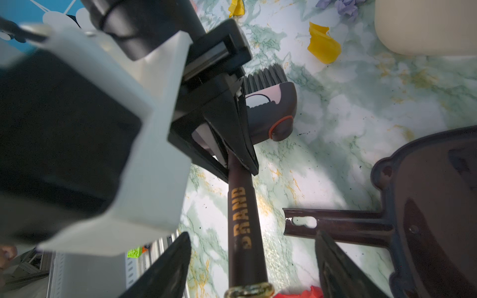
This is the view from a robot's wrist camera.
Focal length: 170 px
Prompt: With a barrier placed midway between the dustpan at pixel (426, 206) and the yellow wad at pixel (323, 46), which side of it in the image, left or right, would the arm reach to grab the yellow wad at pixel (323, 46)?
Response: Left.

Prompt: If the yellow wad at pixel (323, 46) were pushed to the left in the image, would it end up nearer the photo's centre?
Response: Yes.

